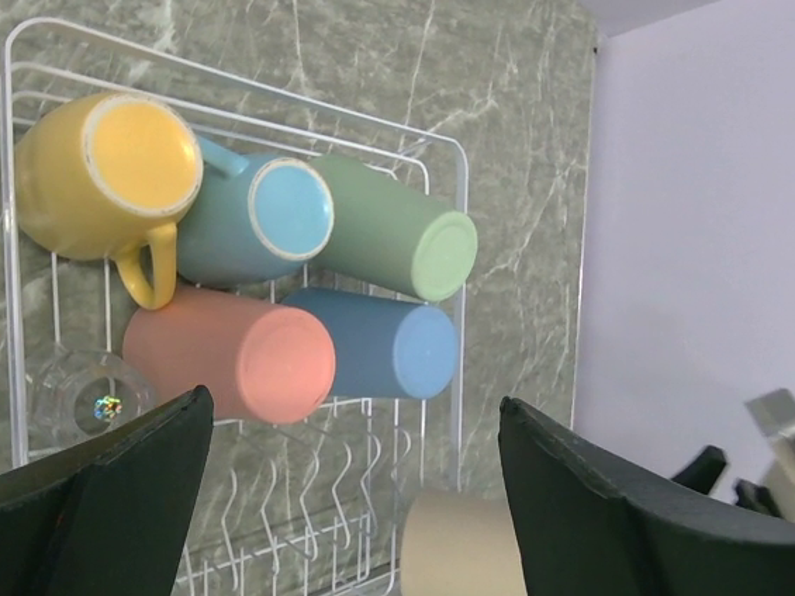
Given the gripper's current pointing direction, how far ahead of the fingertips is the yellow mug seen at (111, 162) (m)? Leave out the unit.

0.134

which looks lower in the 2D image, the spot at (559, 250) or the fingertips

The fingertips.

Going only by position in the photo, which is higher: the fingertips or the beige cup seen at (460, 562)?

The fingertips.

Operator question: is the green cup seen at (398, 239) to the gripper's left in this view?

No.

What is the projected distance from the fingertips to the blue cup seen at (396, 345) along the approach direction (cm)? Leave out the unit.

12.9

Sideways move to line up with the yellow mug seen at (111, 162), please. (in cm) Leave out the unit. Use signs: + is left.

11.4

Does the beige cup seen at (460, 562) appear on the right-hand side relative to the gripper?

Yes.

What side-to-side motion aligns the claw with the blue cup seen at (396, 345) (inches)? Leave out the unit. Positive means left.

-0.6

